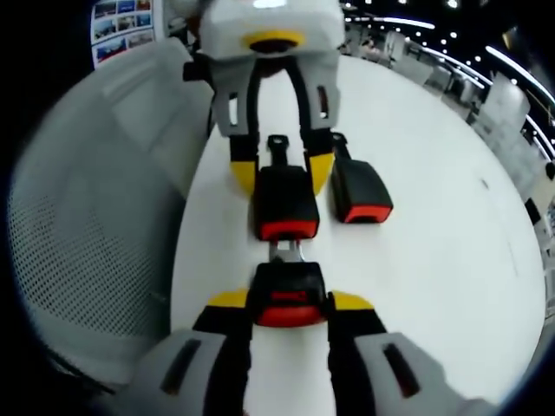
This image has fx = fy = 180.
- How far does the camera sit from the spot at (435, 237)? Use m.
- The depth at the spot at (435, 237) is 0.164 m.
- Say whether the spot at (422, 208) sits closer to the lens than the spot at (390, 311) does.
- no
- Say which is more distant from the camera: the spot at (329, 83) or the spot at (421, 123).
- Between the spot at (421, 123) and the spot at (329, 83), the one that lies farther from the camera is the spot at (421, 123).
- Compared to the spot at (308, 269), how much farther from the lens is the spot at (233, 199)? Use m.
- The additional distance from the camera to the spot at (233, 199), beyond the spot at (308, 269), is 0.057 m.
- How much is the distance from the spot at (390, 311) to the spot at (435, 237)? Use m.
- The Euclidean distance from the spot at (390, 311) to the spot at (435, 237) measures 0.113 m.
